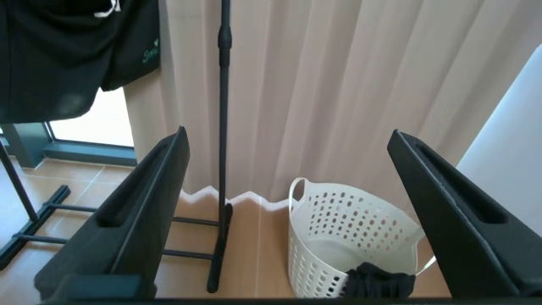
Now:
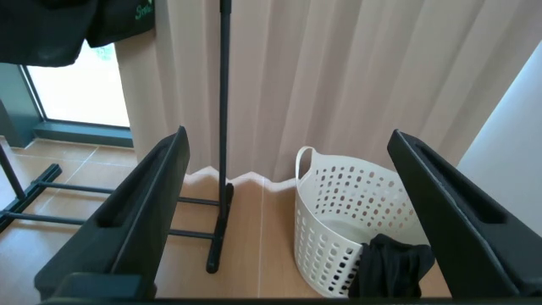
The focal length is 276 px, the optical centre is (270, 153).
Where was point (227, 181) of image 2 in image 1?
[226, 201]
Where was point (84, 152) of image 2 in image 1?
[91, 171]
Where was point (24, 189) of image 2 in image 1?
[37, 211]
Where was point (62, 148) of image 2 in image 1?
[70, 168]
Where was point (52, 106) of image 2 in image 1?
[61, 128]
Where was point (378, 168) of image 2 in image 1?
[366, 194]
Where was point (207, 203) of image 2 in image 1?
[207, 223]
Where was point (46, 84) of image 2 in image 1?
hidden
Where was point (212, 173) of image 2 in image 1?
[212, 192]
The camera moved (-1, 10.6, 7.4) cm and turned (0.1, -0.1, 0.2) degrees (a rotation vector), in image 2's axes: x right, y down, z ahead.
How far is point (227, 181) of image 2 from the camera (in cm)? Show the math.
Same point in image 1: (226, 201)
Lens distortion: small
Corrected for the turn = (226, 201) rotated by (-0.1, 0.1, -0.2) degrees = (227, 202)
Parallax in y = 202 - 181 = 21 px
Pixels from centre = 202 - 153 = 49 px
Depth = (focal length * move down - pixels from centre * move ahead) / parallax = (276 * 10.6 - 49 * 7.4) / 21 = (2925.6 - 362.6) / 21 = 2563 / 21 = 122.0 cm
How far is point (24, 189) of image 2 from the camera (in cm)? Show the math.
Same point in image 1: (37, 211)
Lens distortion: small
Corrected for the turn = (37, 211) rotated by (-0.1, 0.1, -0.2) degrees = (38, 212)
Parallax in y = 212 - 189 = 23 px
Pixels from centre = 212 - 153 = 59 px
Depth = (focal length * move down - pixels from centre * move ahead) / parallax = (276 * 10.6 - 59 * 7.4) / 23 = (2925.6 - 436.6) / 23 = 2489 / 23 = 108.2 cm
